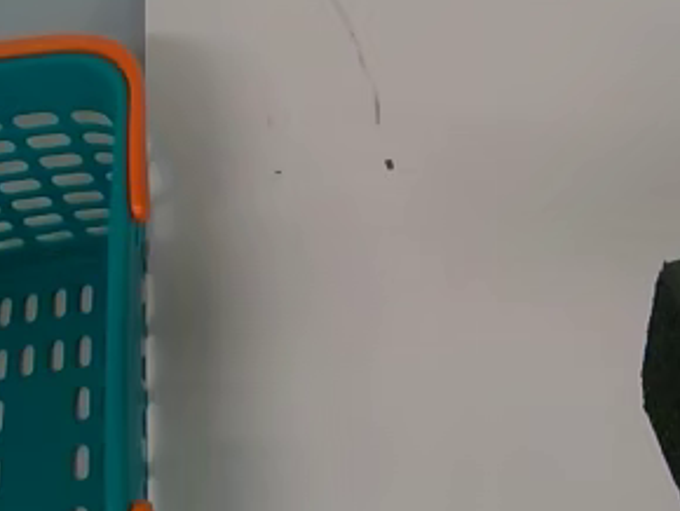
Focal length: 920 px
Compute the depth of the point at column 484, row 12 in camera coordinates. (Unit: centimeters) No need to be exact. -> 51 cm
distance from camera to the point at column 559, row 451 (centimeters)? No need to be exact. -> 40 cm
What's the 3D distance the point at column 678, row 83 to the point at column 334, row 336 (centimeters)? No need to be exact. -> 22 cm
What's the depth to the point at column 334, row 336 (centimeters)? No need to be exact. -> 43 cm
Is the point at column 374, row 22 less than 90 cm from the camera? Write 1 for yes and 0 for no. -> 1
